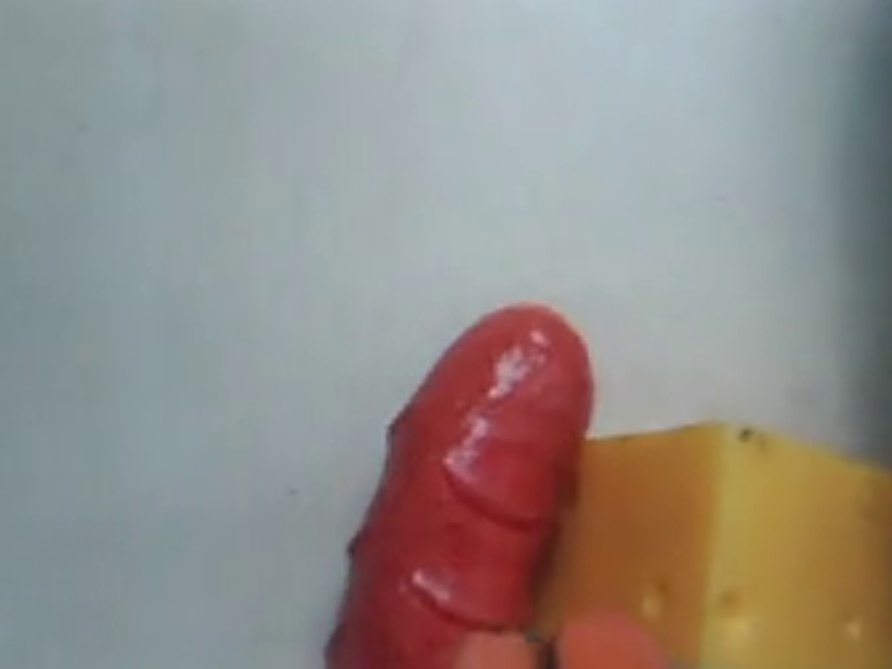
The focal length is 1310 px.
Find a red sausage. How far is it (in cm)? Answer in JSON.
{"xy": [483, 449], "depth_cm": 19.4}
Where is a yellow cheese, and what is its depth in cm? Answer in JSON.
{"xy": [778, 561], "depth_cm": 18.1}
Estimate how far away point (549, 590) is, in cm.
20.1
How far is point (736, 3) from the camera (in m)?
0.24
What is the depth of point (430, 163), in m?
0.23
